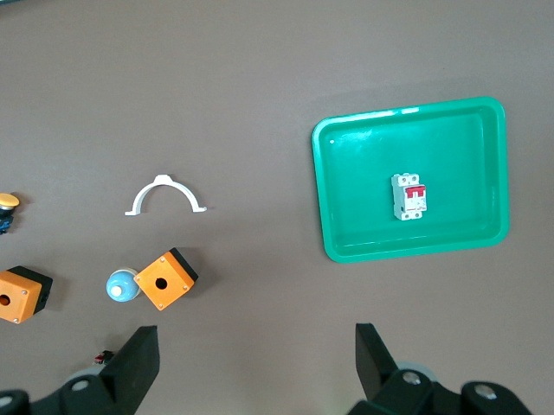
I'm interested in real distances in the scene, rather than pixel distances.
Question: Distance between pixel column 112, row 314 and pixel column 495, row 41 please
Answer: 881 millimeters

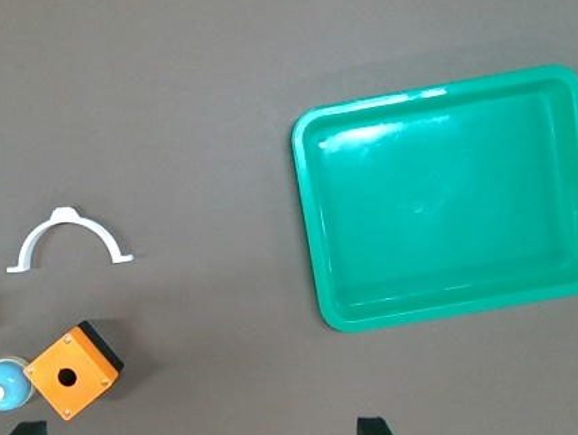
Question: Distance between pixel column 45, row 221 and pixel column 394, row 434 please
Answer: 507 millimeters

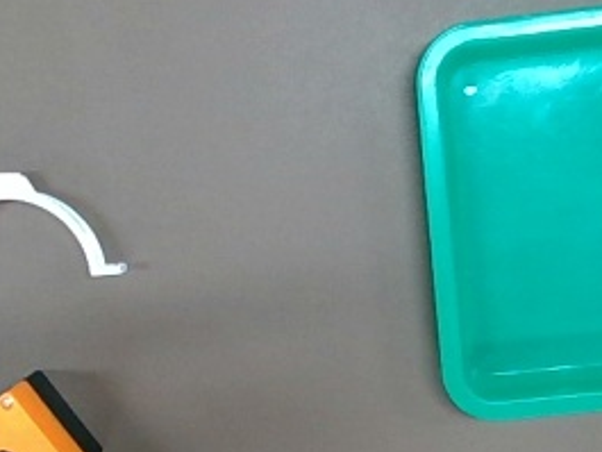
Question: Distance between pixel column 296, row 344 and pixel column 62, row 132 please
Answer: 218 millimeters

